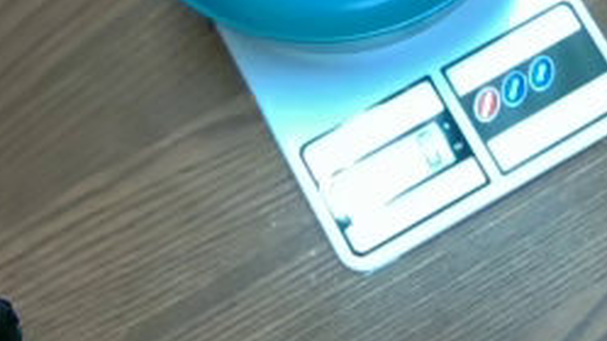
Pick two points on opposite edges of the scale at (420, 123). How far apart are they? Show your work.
True size ≈ 15.0 cm
Edge pixels: (287, 156), (579, 0)
Size in pixels = √((579 − 287)² + (156 − 0)²) = 331 px
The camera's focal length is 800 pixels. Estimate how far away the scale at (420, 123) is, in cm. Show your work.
Depth = focal length × true size ÷ size in pixels = 800 × 15.0 ÷ 331 = 36.3 cm
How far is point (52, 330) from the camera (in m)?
0.351
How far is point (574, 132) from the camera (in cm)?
35.3
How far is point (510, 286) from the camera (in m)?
0.348
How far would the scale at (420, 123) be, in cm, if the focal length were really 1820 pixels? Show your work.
Depth = focal length × true size ÷ size in pixels = 1820 × 15.0 ÷ 331 = 82.5 cm
